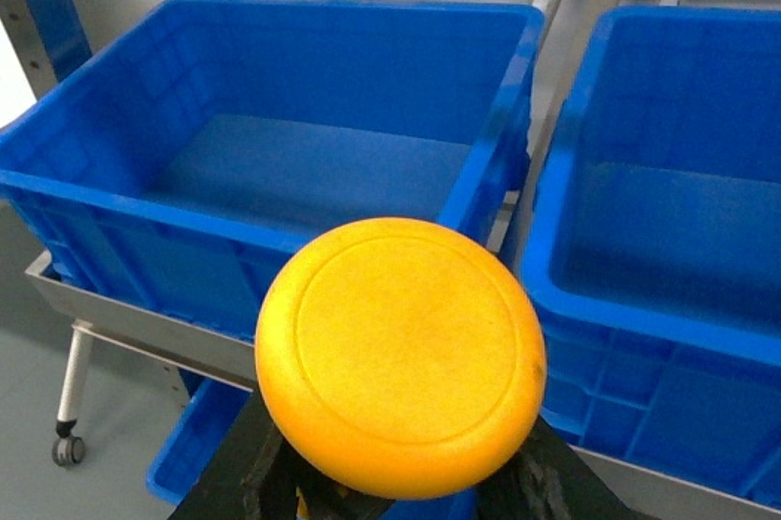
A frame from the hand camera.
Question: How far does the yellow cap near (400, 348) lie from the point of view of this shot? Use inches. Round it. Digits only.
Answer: 3

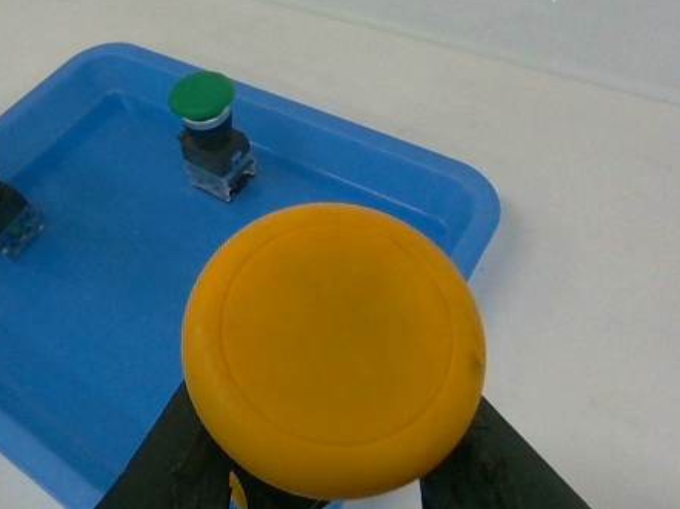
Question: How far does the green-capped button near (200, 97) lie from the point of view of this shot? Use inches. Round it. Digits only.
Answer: 13

